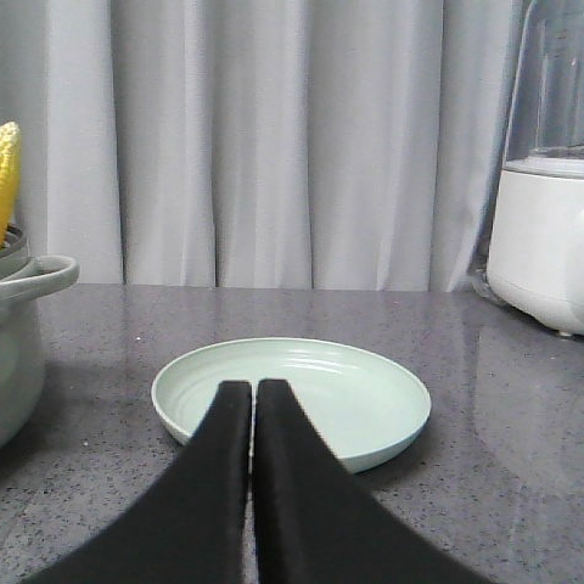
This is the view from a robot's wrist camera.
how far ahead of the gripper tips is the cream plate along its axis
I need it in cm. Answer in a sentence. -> Measured along the approach axis, the fingertips are short of the cream plate by 27.9 centimetres.
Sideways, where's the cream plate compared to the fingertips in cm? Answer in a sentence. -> The lateral move that lines the hand up with the cream plate is 8.4 centimetres right.
